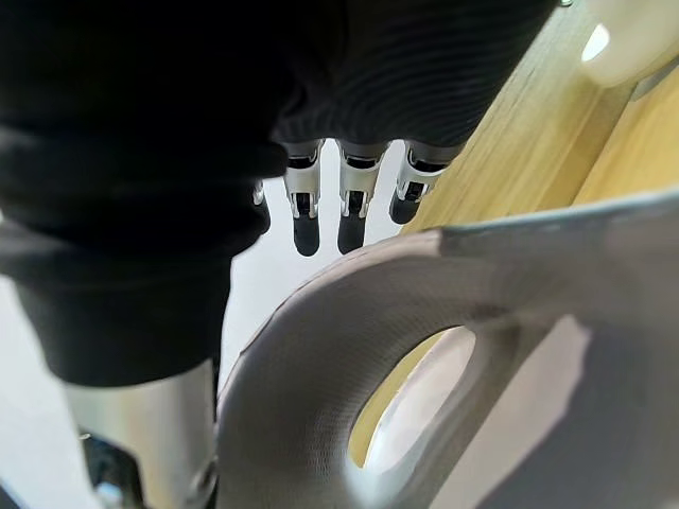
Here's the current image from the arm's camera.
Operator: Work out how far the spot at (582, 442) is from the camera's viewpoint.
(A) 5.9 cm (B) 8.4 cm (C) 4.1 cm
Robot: (B) 8.4 cm
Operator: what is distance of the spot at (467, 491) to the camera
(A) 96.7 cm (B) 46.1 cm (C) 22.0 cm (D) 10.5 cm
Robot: (D) 10.5 cm
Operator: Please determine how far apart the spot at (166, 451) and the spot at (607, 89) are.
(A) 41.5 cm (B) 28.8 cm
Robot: (B) 28.8 cm
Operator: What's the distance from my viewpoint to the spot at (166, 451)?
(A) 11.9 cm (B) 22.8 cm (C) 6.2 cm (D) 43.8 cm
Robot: (C) 6.2 cm
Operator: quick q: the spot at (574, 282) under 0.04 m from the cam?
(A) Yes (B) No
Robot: (B) No
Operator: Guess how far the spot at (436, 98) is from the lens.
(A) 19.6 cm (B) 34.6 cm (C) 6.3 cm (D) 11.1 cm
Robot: (C) 6.3 cm
